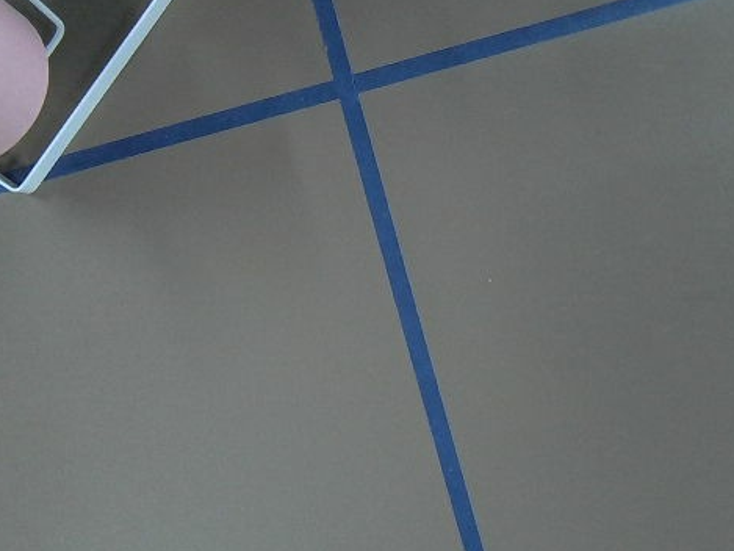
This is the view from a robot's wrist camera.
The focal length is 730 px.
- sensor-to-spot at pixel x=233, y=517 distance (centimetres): 38.3
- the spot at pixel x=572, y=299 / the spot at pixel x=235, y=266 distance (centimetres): 17.5
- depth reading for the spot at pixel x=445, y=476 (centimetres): 38.0
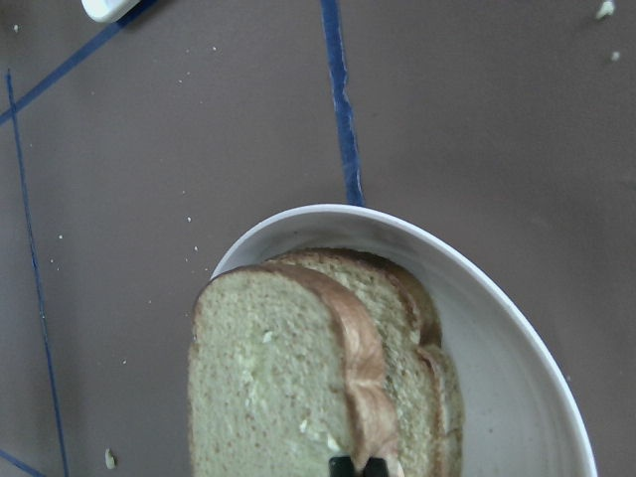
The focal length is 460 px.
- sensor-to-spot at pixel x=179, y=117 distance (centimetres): 29.5
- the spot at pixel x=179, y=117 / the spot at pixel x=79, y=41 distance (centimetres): 14.9
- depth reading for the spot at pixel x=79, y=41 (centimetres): 36.7
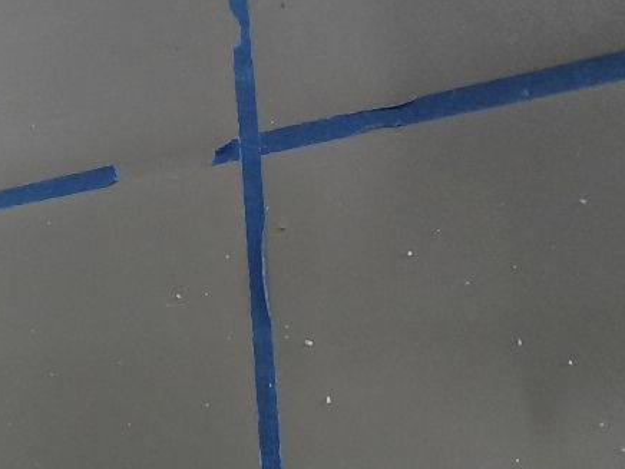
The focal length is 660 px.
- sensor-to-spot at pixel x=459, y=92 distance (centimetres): 25.1
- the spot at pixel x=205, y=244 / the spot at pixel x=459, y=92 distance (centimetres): 12.4
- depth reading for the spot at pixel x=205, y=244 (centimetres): 29.1
